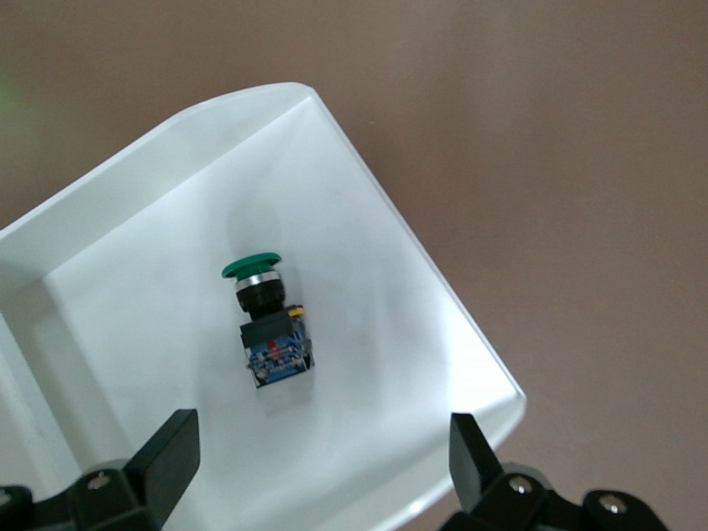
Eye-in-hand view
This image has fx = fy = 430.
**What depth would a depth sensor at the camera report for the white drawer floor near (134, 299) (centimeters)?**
approx. 29.7 centimeters

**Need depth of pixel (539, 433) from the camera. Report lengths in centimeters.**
approx. 32.2 centimeters

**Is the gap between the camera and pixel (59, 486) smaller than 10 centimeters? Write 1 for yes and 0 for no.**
0

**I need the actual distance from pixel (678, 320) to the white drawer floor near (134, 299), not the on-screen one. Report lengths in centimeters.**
approx. 39.6 centimeters

